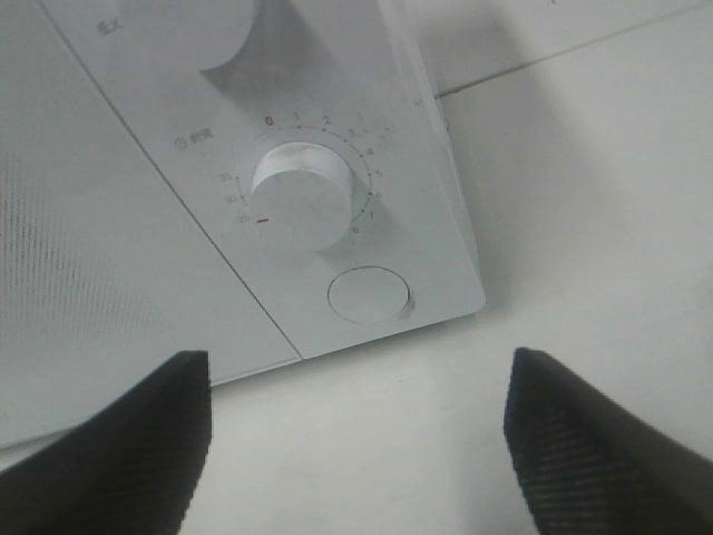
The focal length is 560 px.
Relative to the camera, point <206, 123> sits at a depth of 7.3 in.
From the look of it, point <696, 70> is 13.5 in from the camera.
Of point <119, 249> and point <217, 117>, the lower depth value goes to point <217, 117>.
Relative to the camera, point <45, 227> sits at a depth of 8.5 in.
Straight-line distance, point <559, 302> to point <696, 70>: 7.6 in.
Subtracting the depth of point <411, 144> from that of point <559, 302> gives 2.6 in.
